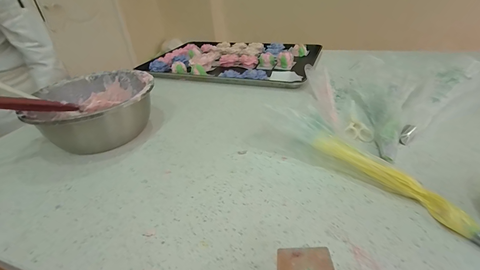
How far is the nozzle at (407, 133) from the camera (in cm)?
46.5
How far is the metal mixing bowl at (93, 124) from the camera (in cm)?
55.3
